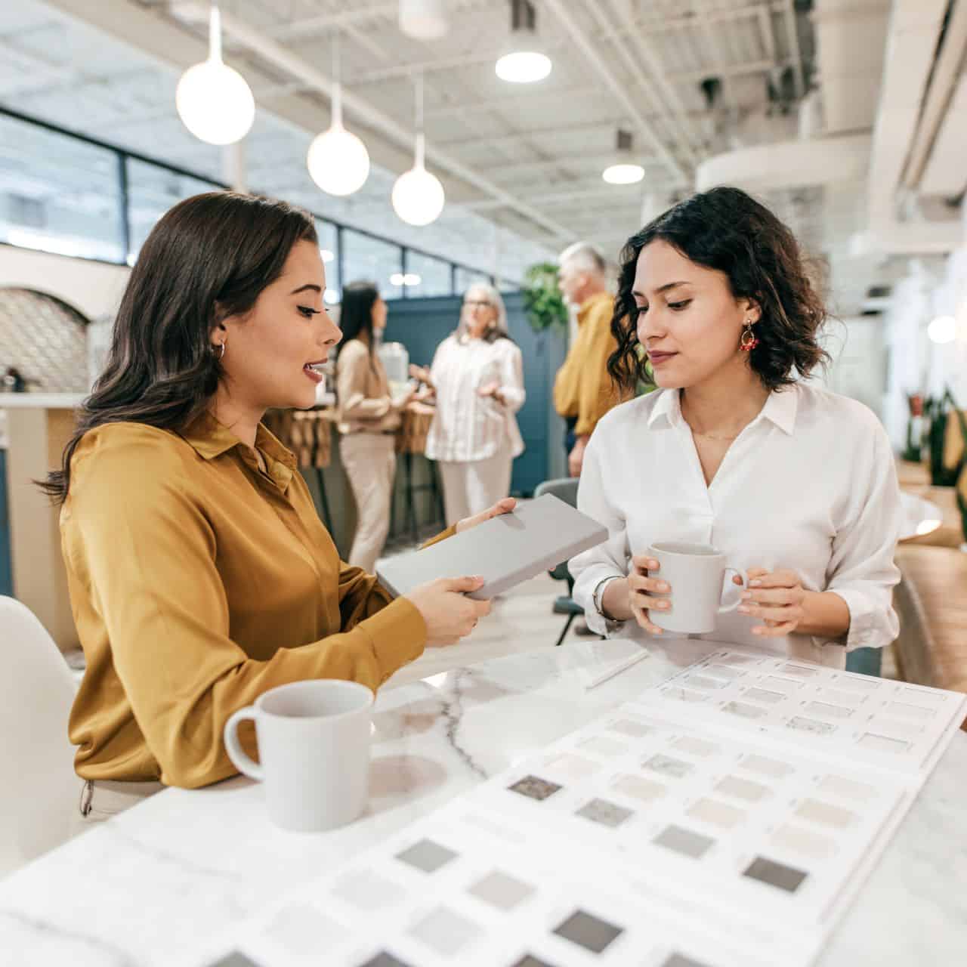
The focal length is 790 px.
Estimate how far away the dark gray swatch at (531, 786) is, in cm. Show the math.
Edge pixels: (508, 788), (561, 787)
Real size ≈ 4.8 cm
Size in the image = sqrt((561 - 508)^2 + (788 - 787)^2) = 53 px
Depth = focal length * real size / size in the image = 790 * 4.8 / 53 = 71.5 cm
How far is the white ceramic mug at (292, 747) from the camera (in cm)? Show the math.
Edge pixels: (305, 680), (305, 833)
Real size ≈ 12.6 cm
Size in the image = 833 - 680 = 153 px
Depth = focal length * real size / size in the image = 790 * 12.6 / 153 = 65.1 cm
